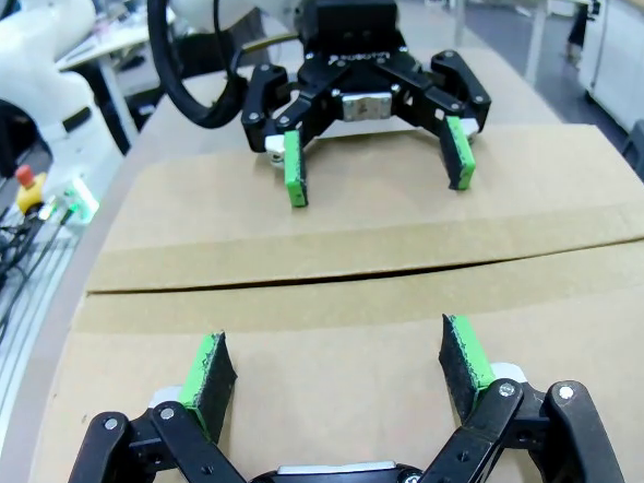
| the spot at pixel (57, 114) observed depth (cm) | 48.8 |
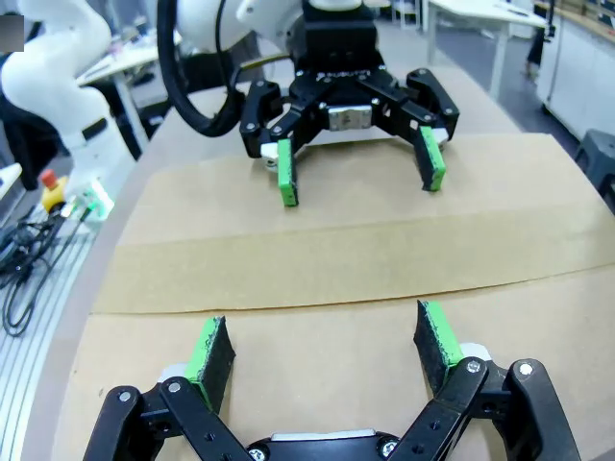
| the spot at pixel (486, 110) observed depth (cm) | 49.3 |
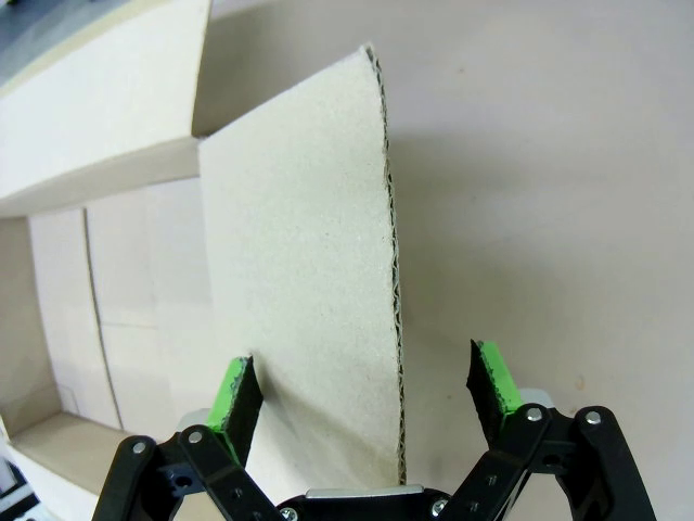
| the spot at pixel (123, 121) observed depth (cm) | 17.8 |
